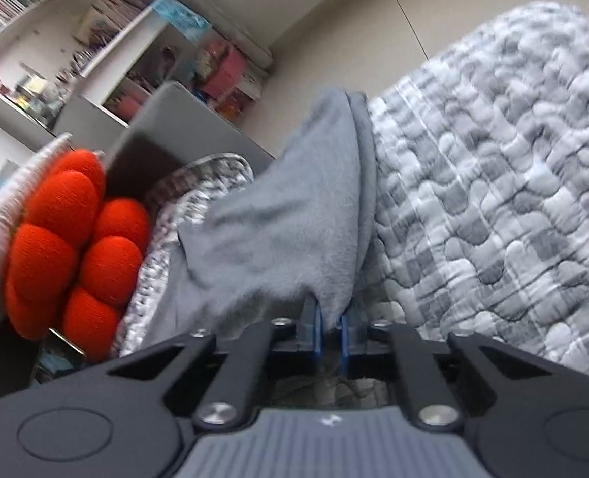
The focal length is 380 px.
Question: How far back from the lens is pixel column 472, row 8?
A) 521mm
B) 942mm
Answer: B)

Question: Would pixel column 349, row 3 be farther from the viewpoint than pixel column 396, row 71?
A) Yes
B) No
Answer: A)

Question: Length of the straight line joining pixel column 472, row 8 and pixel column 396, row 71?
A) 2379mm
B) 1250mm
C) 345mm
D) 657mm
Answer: C)

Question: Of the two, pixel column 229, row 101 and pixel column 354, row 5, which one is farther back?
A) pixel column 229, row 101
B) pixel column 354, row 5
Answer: A)

